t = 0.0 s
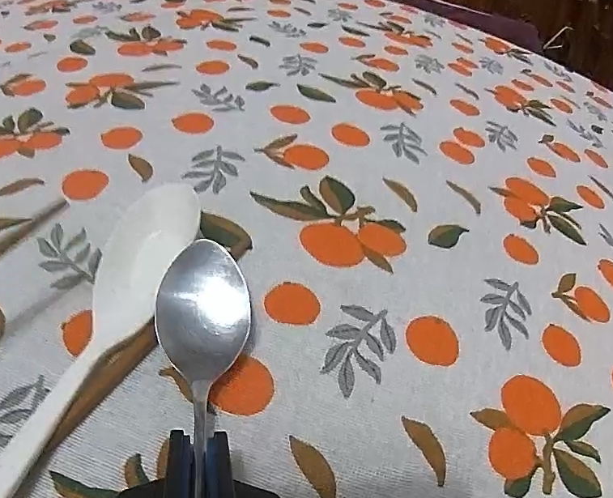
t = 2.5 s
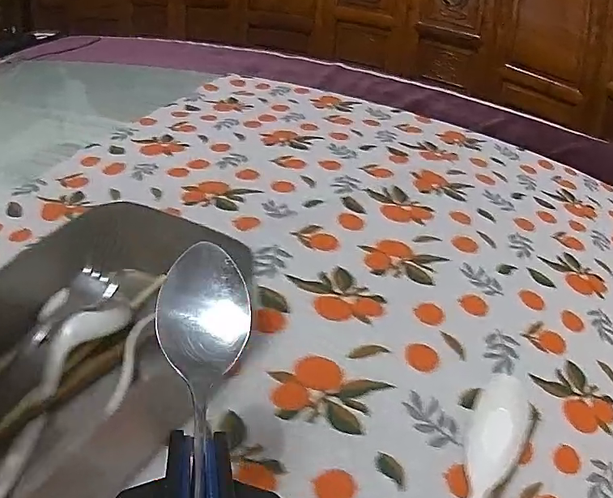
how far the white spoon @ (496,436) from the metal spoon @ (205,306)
approx. 18.2 cm
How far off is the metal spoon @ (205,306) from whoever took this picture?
approx. 14.6 cm
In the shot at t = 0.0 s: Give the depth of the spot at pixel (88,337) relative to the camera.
approx. 15.0 cm
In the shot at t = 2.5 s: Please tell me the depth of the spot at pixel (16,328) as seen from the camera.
approx. 25.5 cm
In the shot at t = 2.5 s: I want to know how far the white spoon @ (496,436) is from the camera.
approx. 24.0 cm
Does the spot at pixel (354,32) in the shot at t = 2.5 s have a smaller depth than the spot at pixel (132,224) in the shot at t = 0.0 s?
no
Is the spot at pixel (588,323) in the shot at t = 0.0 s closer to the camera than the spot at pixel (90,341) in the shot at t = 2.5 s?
yes
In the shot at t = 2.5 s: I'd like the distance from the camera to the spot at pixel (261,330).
approx. 29.0 cm
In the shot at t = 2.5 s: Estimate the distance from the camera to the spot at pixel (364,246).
approx. 37.0 cm
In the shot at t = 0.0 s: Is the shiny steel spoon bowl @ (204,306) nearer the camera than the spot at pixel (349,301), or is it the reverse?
the shiny steel spoon bowl @ (204,306)
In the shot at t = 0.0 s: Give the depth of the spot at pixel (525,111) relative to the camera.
approx. 34.2 cm
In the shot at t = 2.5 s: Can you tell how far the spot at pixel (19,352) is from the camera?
approx. 25.3 cm
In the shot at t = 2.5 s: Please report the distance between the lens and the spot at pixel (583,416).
approx. 25.9 cm
